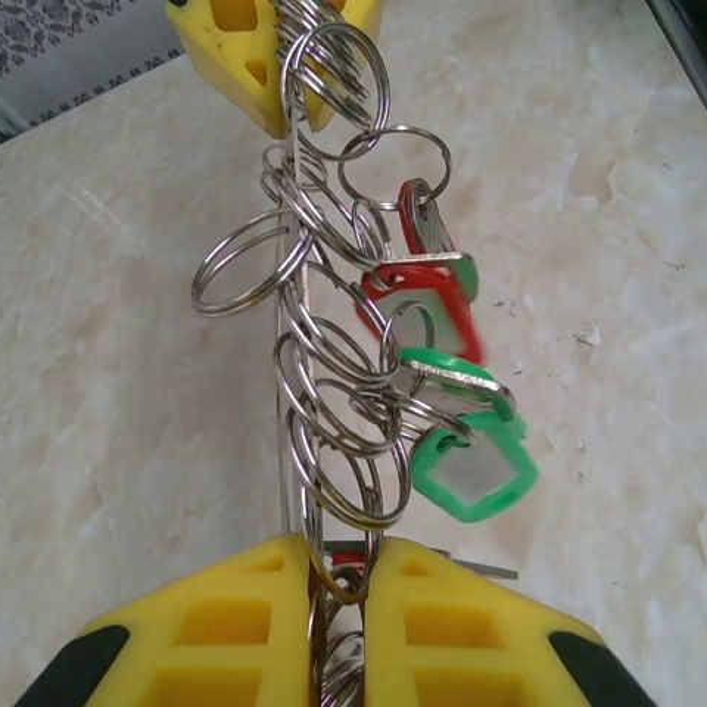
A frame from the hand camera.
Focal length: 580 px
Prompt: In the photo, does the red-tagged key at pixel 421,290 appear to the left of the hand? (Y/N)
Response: N

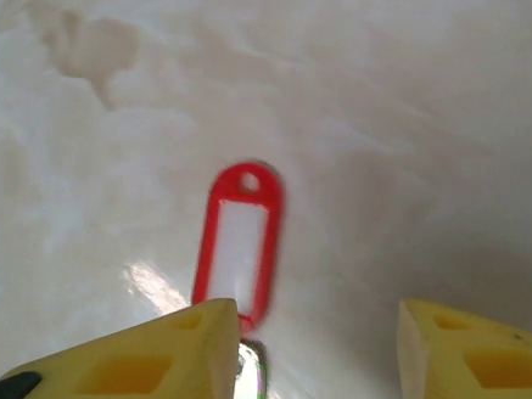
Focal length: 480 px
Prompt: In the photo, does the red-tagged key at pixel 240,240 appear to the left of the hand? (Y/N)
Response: Y

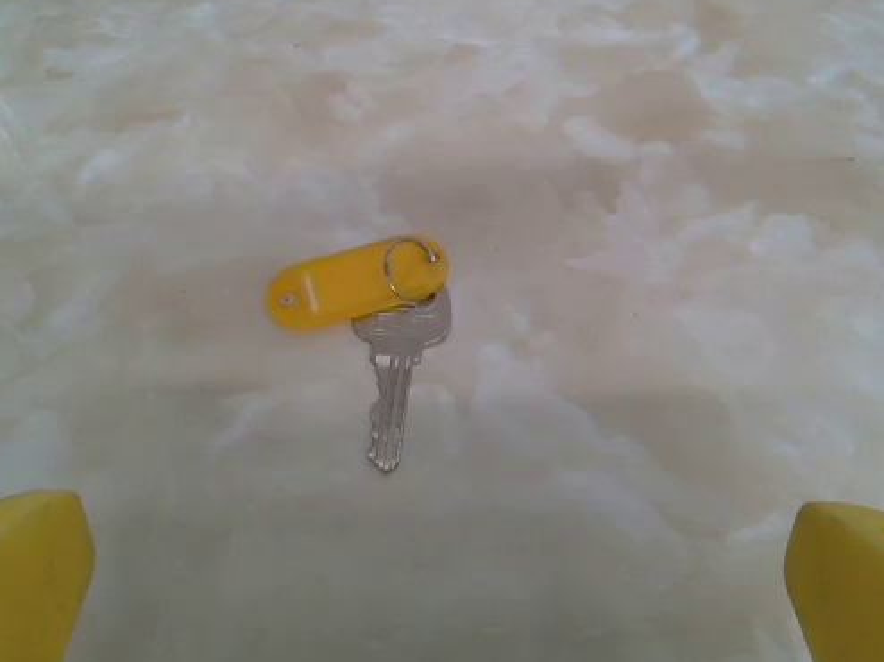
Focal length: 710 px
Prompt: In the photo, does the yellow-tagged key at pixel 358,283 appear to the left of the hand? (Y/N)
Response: Y

